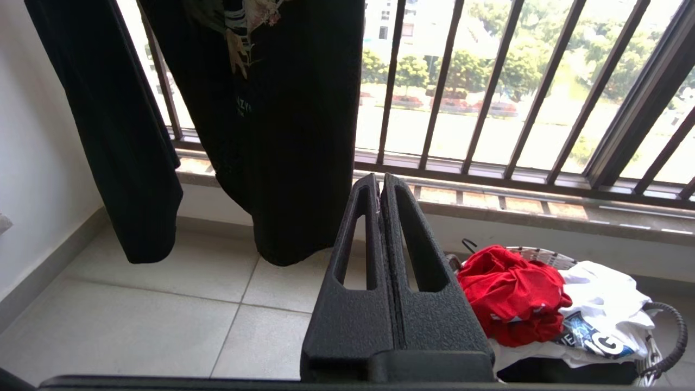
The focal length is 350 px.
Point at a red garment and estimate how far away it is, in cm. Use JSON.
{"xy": [510, 284], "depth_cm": 63.5}
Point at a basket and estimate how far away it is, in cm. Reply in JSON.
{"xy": [652, 365], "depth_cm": 62.0}
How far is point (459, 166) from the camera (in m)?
1.074
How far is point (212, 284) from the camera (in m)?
1.116
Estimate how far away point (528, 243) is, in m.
1.085
